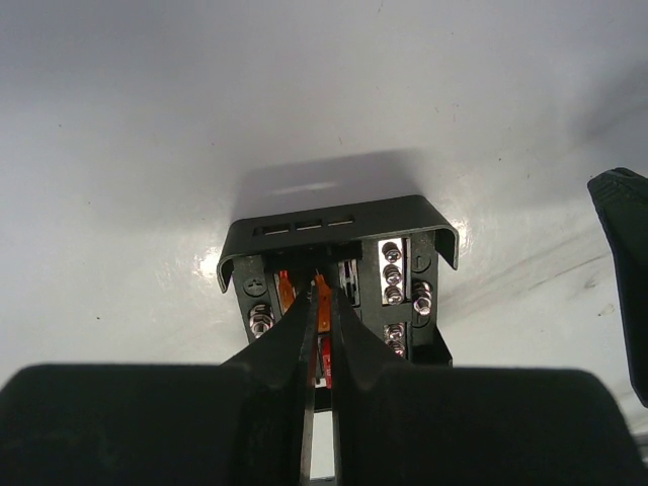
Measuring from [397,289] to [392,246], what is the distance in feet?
0.064

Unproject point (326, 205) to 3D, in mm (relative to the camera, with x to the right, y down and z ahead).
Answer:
(1, -17, 169)

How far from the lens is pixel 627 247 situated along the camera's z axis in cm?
12.5

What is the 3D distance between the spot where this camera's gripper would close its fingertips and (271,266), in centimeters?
1.8

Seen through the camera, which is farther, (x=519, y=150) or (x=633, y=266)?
(x=519, y=150)

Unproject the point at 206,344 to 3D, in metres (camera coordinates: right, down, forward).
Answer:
(-0.059, 0.050, 0.199)

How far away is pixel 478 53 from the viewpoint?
145mm

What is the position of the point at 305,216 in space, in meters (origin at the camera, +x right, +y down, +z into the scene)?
(-0.008, -0.012, 0.165)

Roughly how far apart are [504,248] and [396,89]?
0.298ft

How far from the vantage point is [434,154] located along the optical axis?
6.36 inches

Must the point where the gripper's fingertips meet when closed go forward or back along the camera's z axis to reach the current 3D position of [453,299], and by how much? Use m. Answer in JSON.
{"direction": "forward", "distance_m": 0.047}

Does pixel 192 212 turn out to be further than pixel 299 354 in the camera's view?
Yes

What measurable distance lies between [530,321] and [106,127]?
0.712ft

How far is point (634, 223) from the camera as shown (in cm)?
12.2

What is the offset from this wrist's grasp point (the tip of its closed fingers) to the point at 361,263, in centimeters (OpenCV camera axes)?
(2.1, -1.0, 0.7)

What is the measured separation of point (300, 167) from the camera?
160mm

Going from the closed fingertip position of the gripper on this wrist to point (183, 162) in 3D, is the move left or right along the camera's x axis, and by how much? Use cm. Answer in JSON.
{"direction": "left", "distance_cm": 4.9}

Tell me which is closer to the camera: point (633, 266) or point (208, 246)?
point (633, 266)

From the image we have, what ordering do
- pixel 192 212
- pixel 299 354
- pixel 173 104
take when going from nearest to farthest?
pixel 299 354 → pixel 173 104 → pixel 192 212

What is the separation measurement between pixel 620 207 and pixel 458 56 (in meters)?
0.076

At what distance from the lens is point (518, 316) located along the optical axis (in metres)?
0.205

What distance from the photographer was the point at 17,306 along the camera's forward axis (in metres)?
0.183

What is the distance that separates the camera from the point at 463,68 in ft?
0.482

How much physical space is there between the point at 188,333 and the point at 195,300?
0.068 feet

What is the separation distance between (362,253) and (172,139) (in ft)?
0.281

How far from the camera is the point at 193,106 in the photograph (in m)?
0.147

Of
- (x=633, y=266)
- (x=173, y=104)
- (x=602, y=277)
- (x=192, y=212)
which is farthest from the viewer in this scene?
(x=602, y=277)
